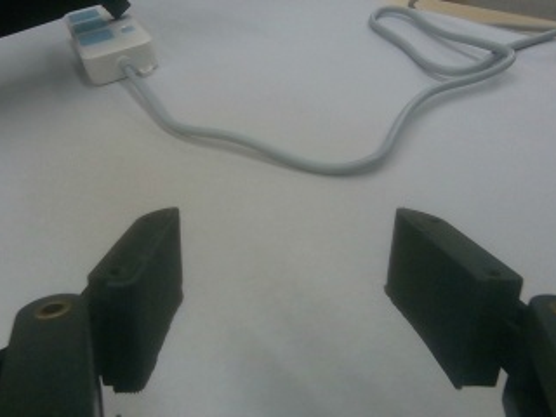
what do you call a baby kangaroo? a baby kangaroo is called a joey.
If I'm looking through this camera, how far away is point (61, 82)? Tell me briefly. The camera is 35.9 cm from point (61, 82).
Report the depth value at the point at (110, 42). Tell me briefly. It's about 35.0 cm away.
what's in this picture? a small whitish box with blue parts and a long grey cord lies on a white surface, with two dark gripper fingers in front.
What is the distance between the camera and point (77, 25)? Tell me briefly. Estimated at 38.2 cm.
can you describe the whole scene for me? a gripper's two dark fingers are open over a plain white surface. a pale box with blue parts sits at the top left, and its grey cord curves across to a loop at the top right. there's also a bit of something tan at the top right edge.
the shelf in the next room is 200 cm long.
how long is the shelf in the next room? 200 cm
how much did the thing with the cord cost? i can't tell its price from a photo.
